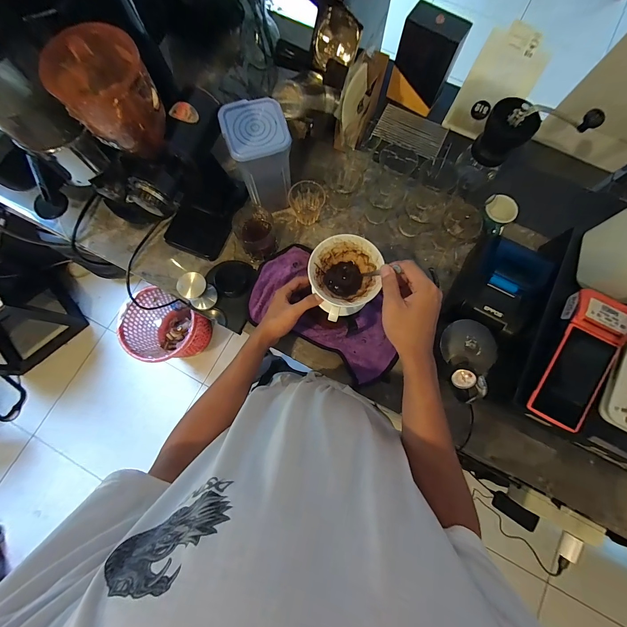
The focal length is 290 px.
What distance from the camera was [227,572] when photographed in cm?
17.2

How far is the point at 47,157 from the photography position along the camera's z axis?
0.451 metres

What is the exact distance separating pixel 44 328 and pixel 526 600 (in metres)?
2.675

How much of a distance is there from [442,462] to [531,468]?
1.146 feet

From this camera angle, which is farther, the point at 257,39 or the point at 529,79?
the point at 257,39

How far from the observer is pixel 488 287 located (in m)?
0.534

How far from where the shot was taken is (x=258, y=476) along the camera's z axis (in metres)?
0.244

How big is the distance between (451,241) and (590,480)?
0.518 m

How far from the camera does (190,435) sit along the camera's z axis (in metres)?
0.397

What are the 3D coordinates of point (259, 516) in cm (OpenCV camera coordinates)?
(-3.9, 14.5, 20.5)

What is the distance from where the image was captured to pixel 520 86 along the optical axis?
0.595 meters

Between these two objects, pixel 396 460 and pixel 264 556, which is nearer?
pixel 264 556

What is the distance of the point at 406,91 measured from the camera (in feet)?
2.228

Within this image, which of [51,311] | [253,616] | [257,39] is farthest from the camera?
[51,311]

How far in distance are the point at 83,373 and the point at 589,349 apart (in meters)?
1.947

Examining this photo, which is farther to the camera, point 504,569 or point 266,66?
point 504,569

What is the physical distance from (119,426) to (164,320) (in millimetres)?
572

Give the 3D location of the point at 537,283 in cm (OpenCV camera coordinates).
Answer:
(41.0, -5.4, 52.7)

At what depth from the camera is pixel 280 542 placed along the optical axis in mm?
190

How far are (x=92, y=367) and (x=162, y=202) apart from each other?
1440mm

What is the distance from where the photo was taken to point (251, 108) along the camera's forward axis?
0.485 meters

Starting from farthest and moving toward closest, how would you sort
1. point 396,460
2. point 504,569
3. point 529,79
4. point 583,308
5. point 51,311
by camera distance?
point 51,311 > point 504,569 > point 529,79 > point 583,308 > point 396,460

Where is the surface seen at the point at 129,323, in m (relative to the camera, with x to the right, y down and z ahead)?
(-0.801, 0.044, 1.252)
